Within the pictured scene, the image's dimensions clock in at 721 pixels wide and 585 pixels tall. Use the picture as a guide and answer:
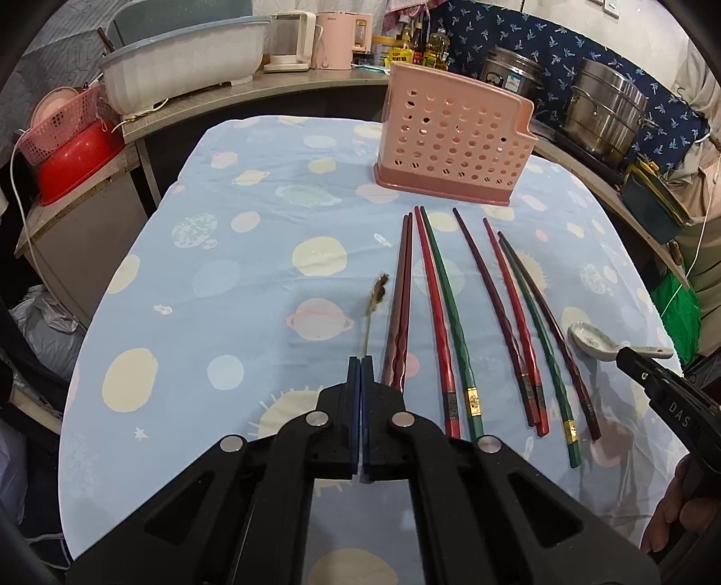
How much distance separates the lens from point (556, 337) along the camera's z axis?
0.202m

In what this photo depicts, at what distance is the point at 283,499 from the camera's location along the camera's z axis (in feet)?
0.145

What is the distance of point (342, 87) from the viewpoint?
583 mm

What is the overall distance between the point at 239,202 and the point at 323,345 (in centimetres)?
18.7

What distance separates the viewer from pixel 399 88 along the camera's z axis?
21.6cm

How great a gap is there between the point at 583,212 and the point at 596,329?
27.0 cm

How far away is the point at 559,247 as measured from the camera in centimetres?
28.2

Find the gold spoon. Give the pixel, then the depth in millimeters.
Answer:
[378, 290], 213 millimeters

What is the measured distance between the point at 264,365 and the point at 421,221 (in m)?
0.200

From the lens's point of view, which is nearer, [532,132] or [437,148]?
[437,148]

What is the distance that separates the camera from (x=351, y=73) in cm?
66.2

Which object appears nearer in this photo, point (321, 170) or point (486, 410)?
point (486, 410)

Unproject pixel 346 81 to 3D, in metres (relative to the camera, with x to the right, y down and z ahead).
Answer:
(-0.036, -0.539, 0.559)

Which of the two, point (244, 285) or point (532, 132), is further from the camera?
point (532, 132)

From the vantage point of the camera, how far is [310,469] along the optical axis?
0.061 meters

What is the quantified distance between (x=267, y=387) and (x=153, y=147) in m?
0.546

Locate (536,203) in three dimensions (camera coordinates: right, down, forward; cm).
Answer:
(26.1, -13.2, 33.8)

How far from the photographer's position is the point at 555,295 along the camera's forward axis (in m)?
0.233
